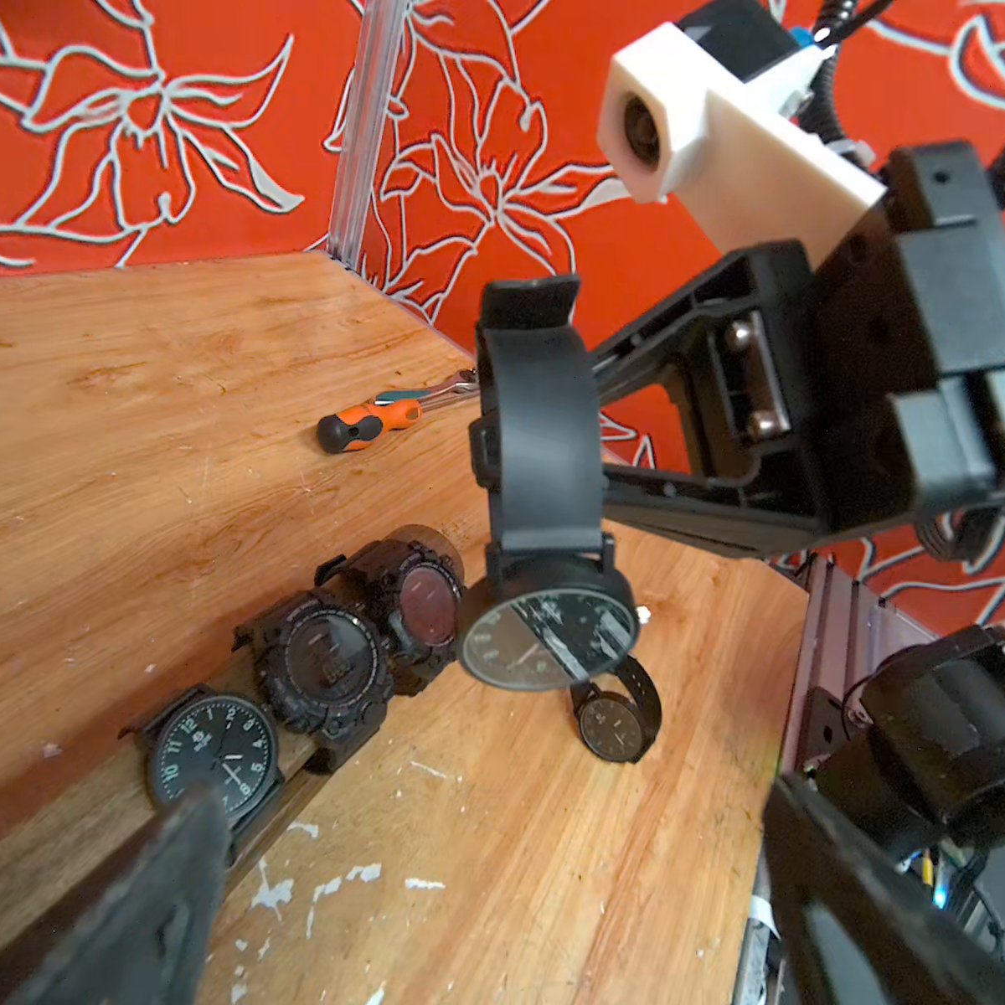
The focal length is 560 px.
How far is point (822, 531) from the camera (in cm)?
15.3
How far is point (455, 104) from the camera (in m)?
0.643
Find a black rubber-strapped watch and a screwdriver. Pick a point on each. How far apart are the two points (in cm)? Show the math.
Black rubber-strapped watch: pixel (616, 720), depth: about 36.9 cm
Screwdriver: pixel (393, 409), depth: about 56.3 cm
Offset in the image plane: about 28.0 cm
Depth offset = 56.3 - 36.9 = 19.4 cm
Straight-line distance = sqrt(offset in the image plane^2 + depth offset^2) = sqrt(28.0^2 + 19.4^2) = 34.1 cm
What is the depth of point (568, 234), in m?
0.637
